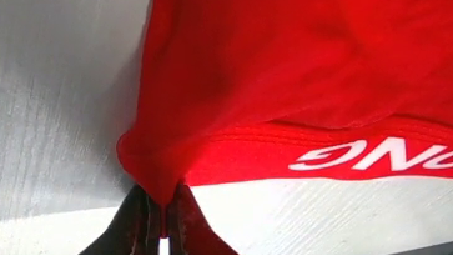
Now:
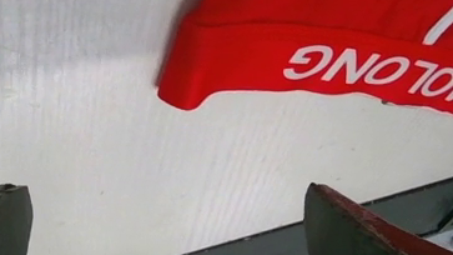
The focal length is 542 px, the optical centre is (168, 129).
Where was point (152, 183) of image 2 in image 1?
hidden
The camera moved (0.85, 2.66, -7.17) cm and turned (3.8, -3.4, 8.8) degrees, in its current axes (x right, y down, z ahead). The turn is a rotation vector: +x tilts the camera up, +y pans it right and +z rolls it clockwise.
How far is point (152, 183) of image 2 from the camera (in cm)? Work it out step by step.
Match in image 1: hidden, so can't triangulate
Depth by eye: about 24.6 cm
